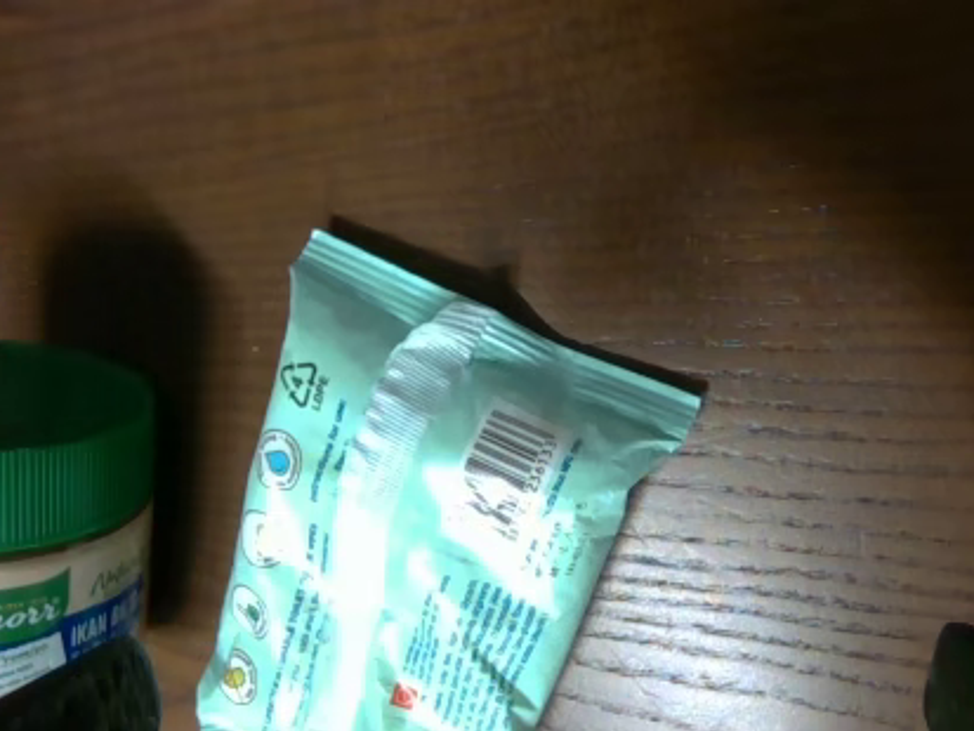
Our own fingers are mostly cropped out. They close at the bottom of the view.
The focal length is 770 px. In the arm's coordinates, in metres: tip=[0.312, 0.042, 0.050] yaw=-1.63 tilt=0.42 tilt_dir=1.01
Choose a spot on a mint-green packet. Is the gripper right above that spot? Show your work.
Mint-green packet: at (458, 446)
Spot straight below the gripper: (646, 528)
Offset right in the picture ≈ -0.031 m
Offset up in the picture ≈ 0.018 m
Picture right, in the arm's axes = (cos(yaw), sin(yaw)) = (cos(-1.63), sin(-1.63)) = (-0.059, -0.998)
Picture up, in the arm's axes = (-sin(yaw), cos(yaw)) = (0.998, -0.059)
Move = offset right * picture right + offset up * picture up = -0.031 * (-0.059, -0.998) + 0.018 * (0.998, -0.059) = (0.020, 0.030) m
Target = tip + move = (0.312, 0.042) + (0.020, 0.030) = (0.332, 0.072) m
Distance to move = sqrt(0.020^2 + 0.030^2) = 0.036 m
Lined up (within 0.02 m)? 0.036 >= 0.02, so no
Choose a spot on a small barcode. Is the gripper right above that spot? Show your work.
Small barcode: at (512, 451)
Spot straight below the gripper: (646, 528)
Offset right in the picture ≈ -0.021 m
Offset up in the picture ≈ 0.018 m
Picture right, in the arm's axes = (cos(yaw), sin(yaw)) = (cos(-1.63), sin(-1.63)) = (-0.059, -0.998)
Picture up, in the arm's axes = (-sin(yaw), cos(yaw)) = (0.998, -0.059)
Move = offset right * picture right + offset up * picture up = -0.021 * (-0.059, -0.998) + 0.018 * (0.998, -0.059) = (0.019, 0.020) m
Target = tip + move = (0.312, 0.042) + (0.019, 0.020) = (0.331, 0.062) m
Distance to move = sqrt(0.019^2 + 0.020^2) = 0.028 m
Lined up (within 0.02 m)? 0.028 >= 0.02, so no
